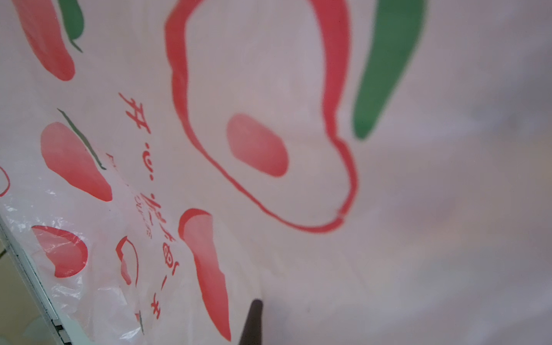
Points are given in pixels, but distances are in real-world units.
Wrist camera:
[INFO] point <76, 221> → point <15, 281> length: 220mm.
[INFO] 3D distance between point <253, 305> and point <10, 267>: 457mm.
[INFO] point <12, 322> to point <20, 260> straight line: 79mm.
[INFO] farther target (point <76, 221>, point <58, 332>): Point <58, 332>.
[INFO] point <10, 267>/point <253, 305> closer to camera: Point <253, 305>.
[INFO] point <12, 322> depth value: 353mm.
